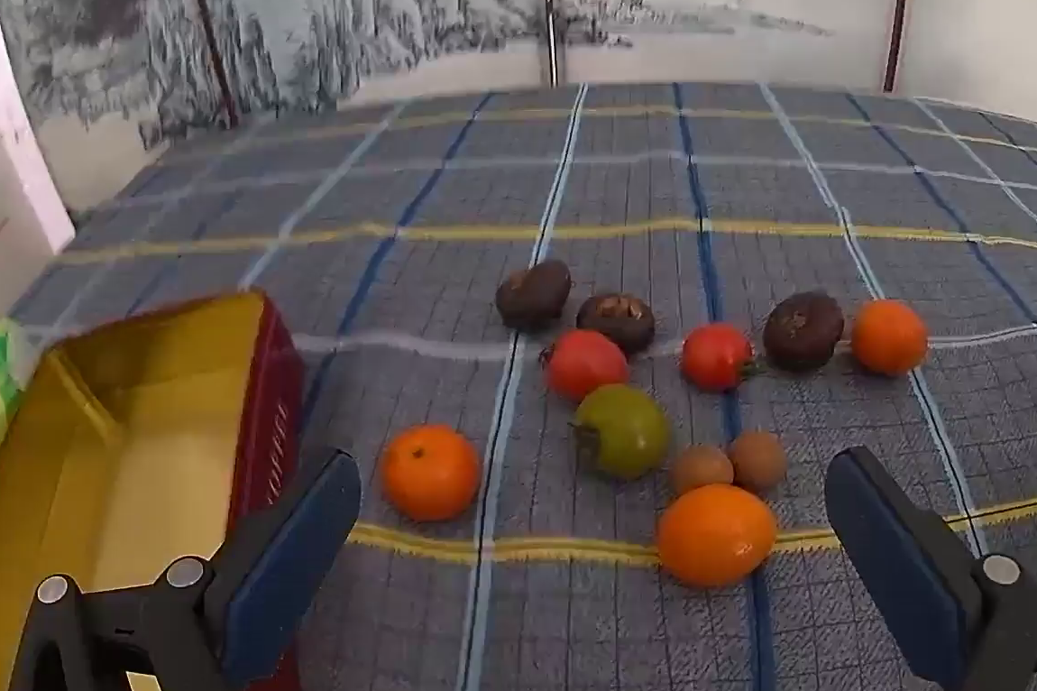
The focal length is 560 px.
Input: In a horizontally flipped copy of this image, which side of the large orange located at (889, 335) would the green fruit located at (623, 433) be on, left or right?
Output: right
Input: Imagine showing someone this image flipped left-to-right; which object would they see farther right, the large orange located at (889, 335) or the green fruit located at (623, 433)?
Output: the green fruit
